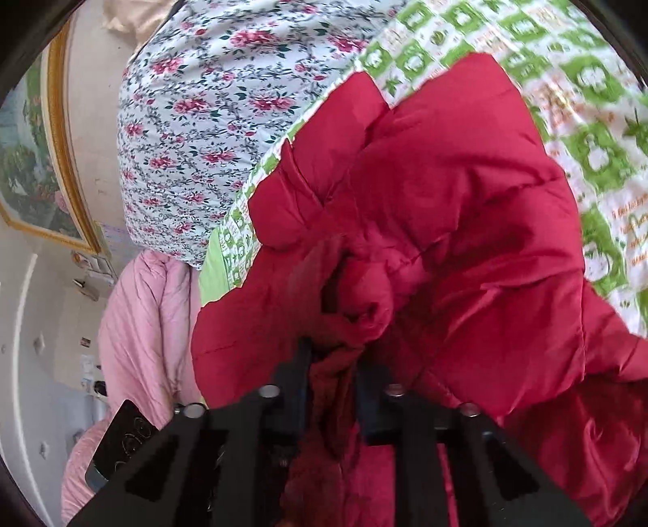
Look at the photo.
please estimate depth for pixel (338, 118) 20.6 cm
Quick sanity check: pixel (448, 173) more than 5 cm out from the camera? yes
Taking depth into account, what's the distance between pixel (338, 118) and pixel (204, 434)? 25.4 cm
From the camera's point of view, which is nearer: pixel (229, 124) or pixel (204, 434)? pixel (204, 434)
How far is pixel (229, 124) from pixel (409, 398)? 41.9 cm
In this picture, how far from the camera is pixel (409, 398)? 7.4 cm
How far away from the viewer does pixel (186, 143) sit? 33.5 cm
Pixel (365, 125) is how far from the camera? 19.6 cm
